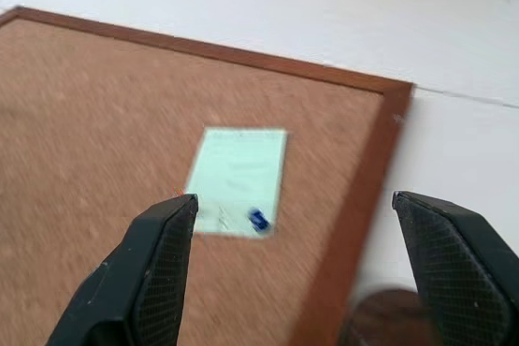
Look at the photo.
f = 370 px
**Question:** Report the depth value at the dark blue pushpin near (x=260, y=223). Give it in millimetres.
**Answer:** 181 mm

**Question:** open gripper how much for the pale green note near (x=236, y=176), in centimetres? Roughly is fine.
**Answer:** 5 cm

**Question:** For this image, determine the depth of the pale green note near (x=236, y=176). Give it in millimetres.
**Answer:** 205 mm

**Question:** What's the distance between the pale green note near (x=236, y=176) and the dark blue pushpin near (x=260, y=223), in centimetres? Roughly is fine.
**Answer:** 4 cm

